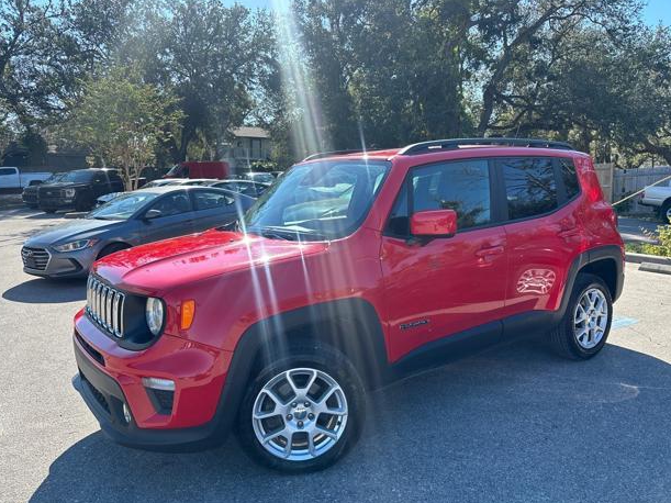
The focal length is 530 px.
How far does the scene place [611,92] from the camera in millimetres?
20978

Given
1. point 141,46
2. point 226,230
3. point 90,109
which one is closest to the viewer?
point 226,230

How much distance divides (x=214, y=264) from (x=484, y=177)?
215 centimetres

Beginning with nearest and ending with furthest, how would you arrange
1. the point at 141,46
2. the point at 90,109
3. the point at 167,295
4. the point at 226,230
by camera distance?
the point at 167,295, the point at 226,230, the point at 90,109, the point at 141,46

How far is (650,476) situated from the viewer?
3.05 m

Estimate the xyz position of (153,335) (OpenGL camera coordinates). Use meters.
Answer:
(-0.99, -0.46, -2.86)

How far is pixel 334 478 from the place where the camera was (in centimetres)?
306

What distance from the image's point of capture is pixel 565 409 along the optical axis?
3.86 meters

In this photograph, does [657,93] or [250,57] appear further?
[250,57]

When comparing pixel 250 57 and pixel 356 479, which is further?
pixel 250 57

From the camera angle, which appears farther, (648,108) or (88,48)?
(88,48)

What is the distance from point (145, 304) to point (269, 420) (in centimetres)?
98

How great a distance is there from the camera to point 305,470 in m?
3.07

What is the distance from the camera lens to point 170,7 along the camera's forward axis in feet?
101

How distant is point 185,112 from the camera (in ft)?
108

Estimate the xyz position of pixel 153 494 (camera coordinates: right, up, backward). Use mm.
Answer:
(-1020, -1361, -2947)

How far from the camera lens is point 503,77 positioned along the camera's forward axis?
83.9 feet

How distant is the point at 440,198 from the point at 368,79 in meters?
20.1

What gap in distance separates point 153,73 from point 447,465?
31534 millimetres

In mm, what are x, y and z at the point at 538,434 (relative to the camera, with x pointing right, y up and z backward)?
(1359, -1223, -3504)

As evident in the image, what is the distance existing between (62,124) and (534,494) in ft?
93.3

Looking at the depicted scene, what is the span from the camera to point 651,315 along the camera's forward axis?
241 inches

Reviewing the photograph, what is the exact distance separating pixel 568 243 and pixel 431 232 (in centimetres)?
175
